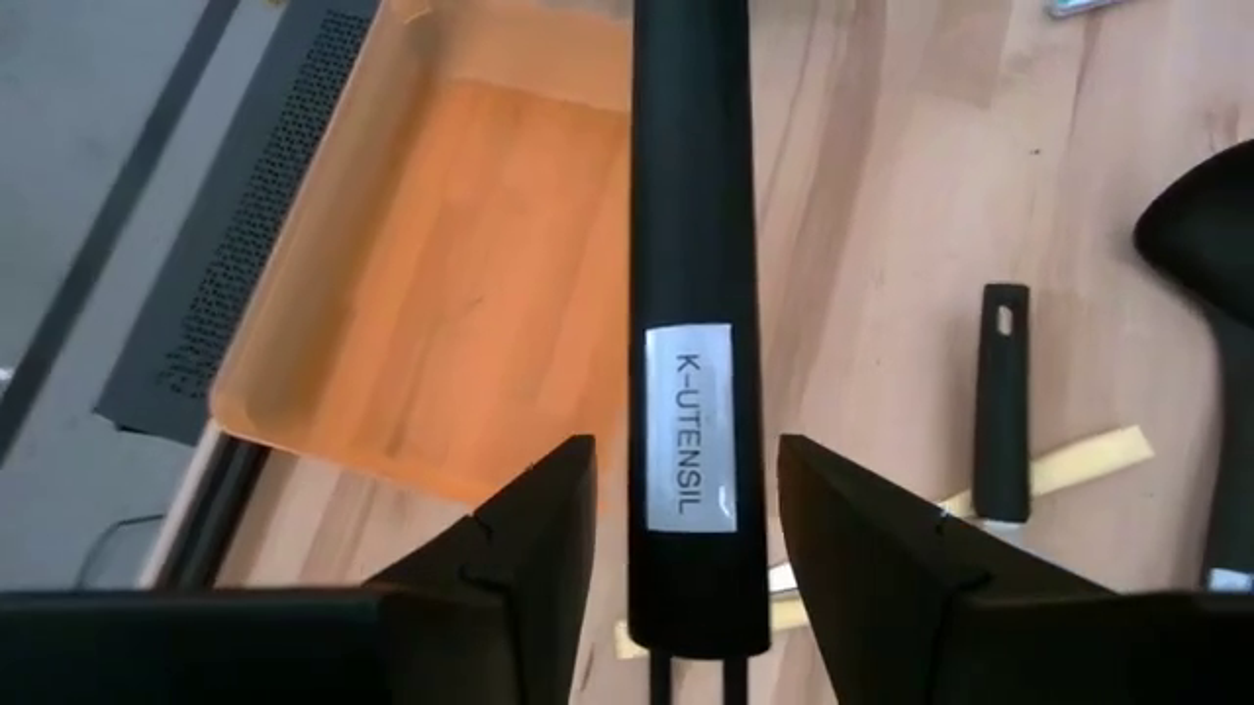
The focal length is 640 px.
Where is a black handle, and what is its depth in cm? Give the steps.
Pixel: (698, 234)
Endpoints: (629, 352), (759, 352)
Span in the image = 759 − 629 = 130 px
True span ≈ 1.9 cm
Distance = focal length × true span / span in the image = 640 × 1.9 / 130 = 9.4 cm
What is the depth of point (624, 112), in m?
0.39
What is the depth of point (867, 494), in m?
0.08
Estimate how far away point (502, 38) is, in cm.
36.6
